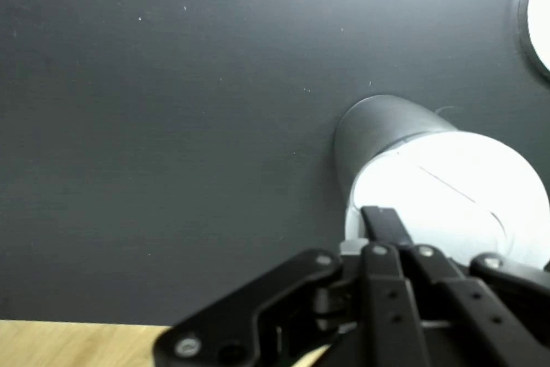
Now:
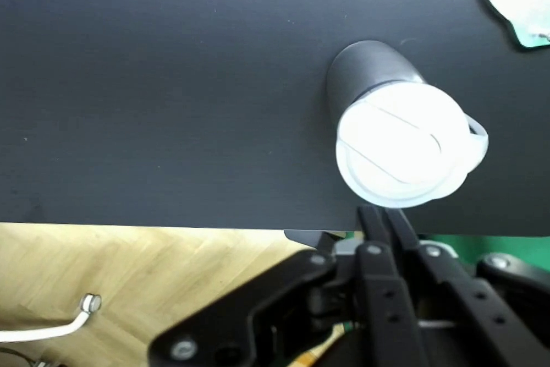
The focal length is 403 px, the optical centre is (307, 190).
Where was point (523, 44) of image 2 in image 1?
out of view
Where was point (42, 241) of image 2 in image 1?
hidden
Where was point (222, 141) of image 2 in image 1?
[224, 224]
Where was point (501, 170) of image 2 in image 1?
out of view
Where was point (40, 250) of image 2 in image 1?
[32, 329]
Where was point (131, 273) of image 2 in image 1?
[128, 356]
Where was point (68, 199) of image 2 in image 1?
[42, 291]
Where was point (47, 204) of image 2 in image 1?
[17, 297]
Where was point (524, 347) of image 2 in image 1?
on the gripper
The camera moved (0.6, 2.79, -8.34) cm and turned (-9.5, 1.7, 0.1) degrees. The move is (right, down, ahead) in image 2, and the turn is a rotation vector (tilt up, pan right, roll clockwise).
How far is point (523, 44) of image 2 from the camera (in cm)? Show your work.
Same point in image 1: out of view, so can't triangulate
Depth by eye ≈ 44.2 cm
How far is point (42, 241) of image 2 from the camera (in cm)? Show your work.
Same point in image 1: hidden, so can't triangulate
Depth by eye ≈ 154.1 cm
